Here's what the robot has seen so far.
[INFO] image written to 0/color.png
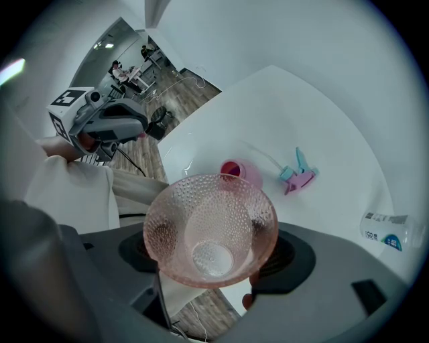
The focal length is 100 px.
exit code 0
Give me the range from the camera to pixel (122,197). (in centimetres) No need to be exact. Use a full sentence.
Relative to the camera, pixel (122,197) sits at a depth of 20 cm.

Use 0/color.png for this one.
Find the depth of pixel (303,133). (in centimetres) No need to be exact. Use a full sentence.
The picture puts pixel (303,133) at a depth of 20 cm.

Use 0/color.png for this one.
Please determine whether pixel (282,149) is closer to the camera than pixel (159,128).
yes

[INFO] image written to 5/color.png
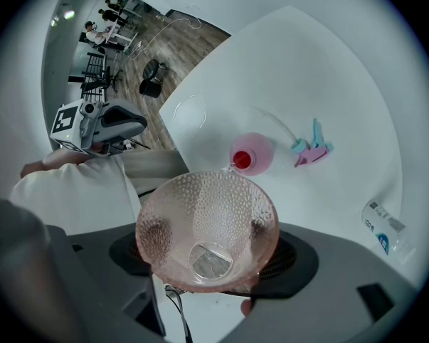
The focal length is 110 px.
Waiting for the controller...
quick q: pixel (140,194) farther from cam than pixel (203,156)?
no

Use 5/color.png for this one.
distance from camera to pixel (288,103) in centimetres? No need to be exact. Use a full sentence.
The distance from the camera to pixel (288,103) is 18 cm.

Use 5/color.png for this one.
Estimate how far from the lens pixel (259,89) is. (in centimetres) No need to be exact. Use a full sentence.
The picture puts pixel (259,89) at a depth of 20 cm.

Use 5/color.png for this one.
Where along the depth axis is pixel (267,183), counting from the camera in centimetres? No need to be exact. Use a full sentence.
Measured from the camera, pixel (267,183) is 25 cm away.

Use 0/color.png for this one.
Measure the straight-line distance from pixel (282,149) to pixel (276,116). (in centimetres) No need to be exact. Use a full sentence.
Pixel (282,149) and pixel (276,116) sit about 10 cm from each other.

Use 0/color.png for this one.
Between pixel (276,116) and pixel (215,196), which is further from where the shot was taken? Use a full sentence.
Of pixel (215,196) and pixel (276,116), the camera is farther from pixel (276,116).

